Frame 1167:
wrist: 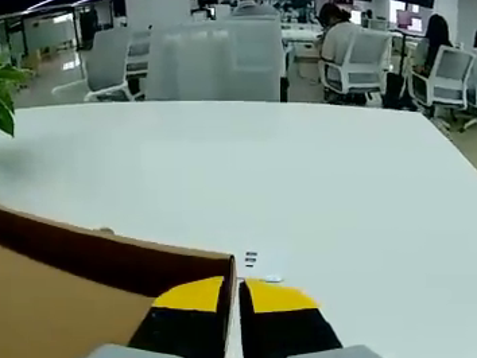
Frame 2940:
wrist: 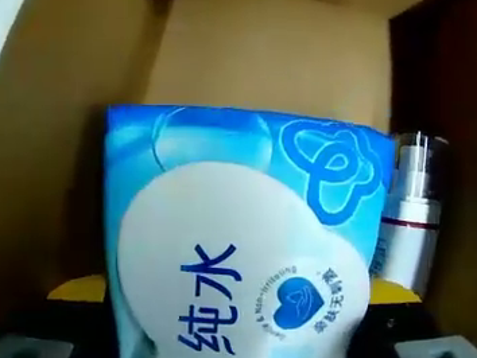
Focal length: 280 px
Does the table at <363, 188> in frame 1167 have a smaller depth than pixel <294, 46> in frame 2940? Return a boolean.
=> false
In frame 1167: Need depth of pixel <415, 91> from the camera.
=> 223.5 cm
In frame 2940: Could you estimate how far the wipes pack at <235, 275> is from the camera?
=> 6.9 cm
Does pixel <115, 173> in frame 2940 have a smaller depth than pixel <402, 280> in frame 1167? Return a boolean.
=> true
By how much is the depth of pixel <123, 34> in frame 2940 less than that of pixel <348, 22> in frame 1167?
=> 200.4 cm
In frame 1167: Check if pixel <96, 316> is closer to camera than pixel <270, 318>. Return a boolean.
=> false
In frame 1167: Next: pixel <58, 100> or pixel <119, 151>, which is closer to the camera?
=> pixel <119, 151>
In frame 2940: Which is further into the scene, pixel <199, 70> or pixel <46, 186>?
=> pixel <199, 70>
